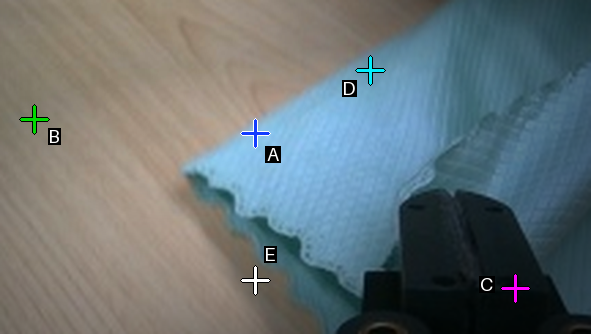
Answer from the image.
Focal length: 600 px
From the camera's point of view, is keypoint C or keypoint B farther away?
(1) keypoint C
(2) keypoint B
(2)
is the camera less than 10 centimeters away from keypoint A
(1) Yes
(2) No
(2)
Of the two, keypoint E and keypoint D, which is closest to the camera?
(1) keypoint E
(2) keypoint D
(1)
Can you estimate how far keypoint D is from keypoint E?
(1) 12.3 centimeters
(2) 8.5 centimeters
(2)
